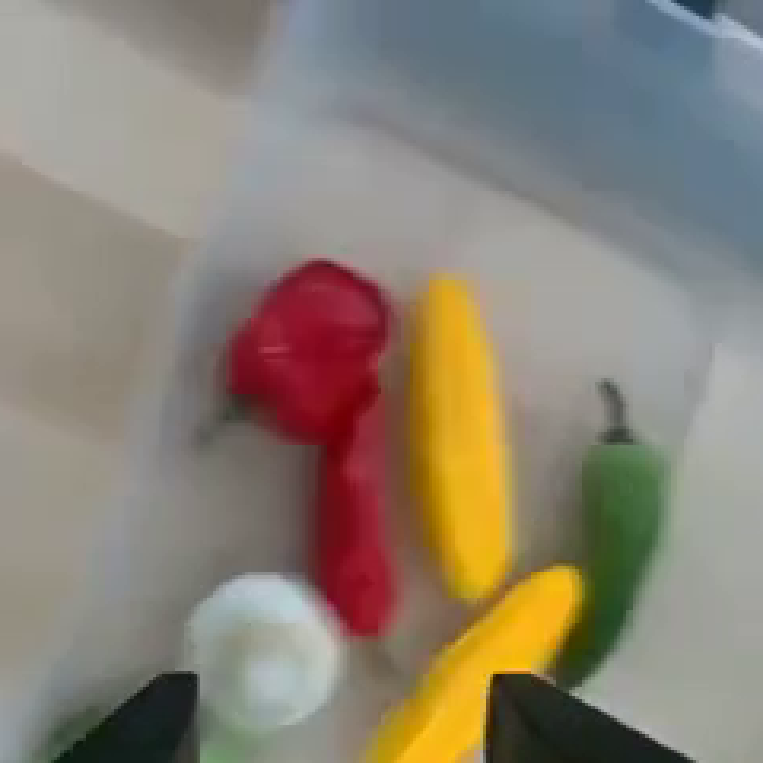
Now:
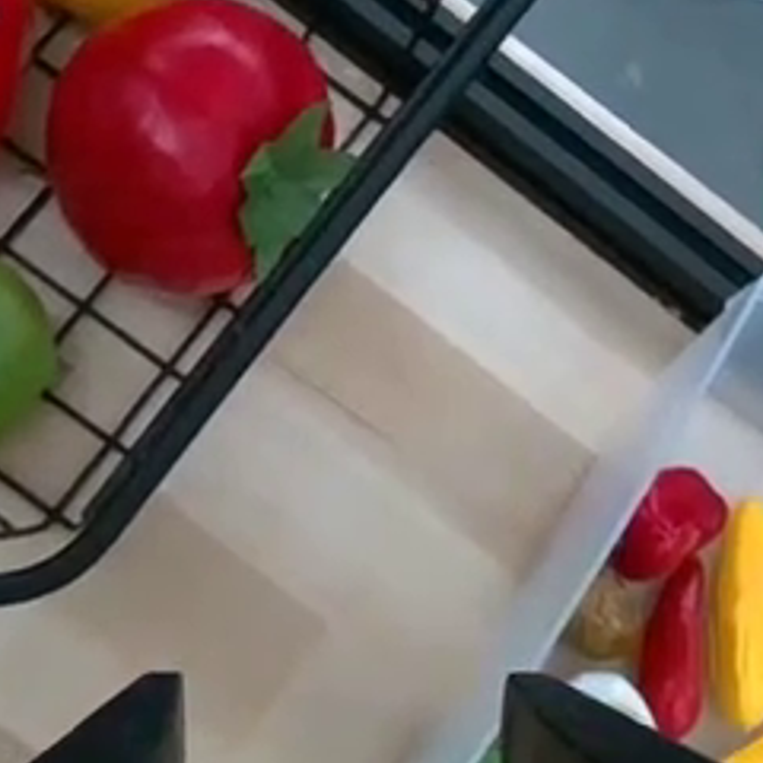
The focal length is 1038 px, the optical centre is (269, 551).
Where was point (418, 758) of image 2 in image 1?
[36, 747]
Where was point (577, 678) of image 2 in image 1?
[226, 591]
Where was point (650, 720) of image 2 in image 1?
[326, 637]
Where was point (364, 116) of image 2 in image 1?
out of view
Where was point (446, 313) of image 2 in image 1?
out of view
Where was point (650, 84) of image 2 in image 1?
out of view
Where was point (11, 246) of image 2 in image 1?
out of view
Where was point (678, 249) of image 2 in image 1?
out of view
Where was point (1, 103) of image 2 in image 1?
out of view
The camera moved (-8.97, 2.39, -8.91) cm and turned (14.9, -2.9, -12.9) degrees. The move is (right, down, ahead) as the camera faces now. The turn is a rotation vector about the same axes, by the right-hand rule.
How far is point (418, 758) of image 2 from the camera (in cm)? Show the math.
In image 1: (36, 747)
Lens distortion: small
With the camera's turn undone = (36, 747) rotated by (-14.9, 2.9, 12.9) degrees = (2, 984)
Shift in x = 2 - 418 = -416 px
Pixels from centre = 2 - 269 = -267 px
Depth = (focal length · move right - pixels from centre · move ahead) / shift = (1038 · (-8.97) - (-267) · (-8.91)) / (-416) = (-9310.86 - 2378.97) / (-416) = -11689.83 / (-416) = 28.1 cm
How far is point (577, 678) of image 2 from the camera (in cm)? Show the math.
In image 1: (226, 591)
Lens distortion: small
With the camera's turn undone = (226, 591) rotated by (-14.9, 2.9, 12.9) degrees = (238, 863)
Shift in x = 238 - 577 = -339 px
Pixels from centre = 238 - 269 = -31 px
Depth = (focal length · move right - pixels from centre · move ahead) / shift = (1038 · (-8.97) - (-31) · (-8.91)) / (-339) = (-9310.86 - 276.21) / (-339) = -9587.07 / (-339) = 28.3 cm
